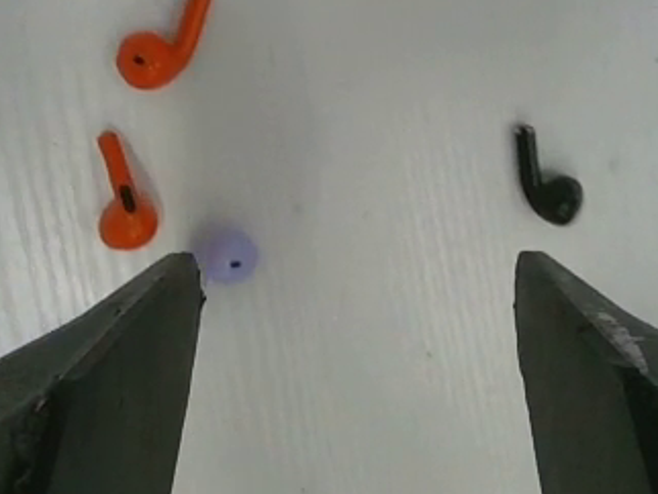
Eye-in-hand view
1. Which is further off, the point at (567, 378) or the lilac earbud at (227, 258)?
lilac earbud at (227, 258)
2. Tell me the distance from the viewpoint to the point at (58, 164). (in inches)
8.7
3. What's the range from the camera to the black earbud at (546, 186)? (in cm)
23.7
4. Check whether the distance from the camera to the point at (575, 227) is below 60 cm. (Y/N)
Y.
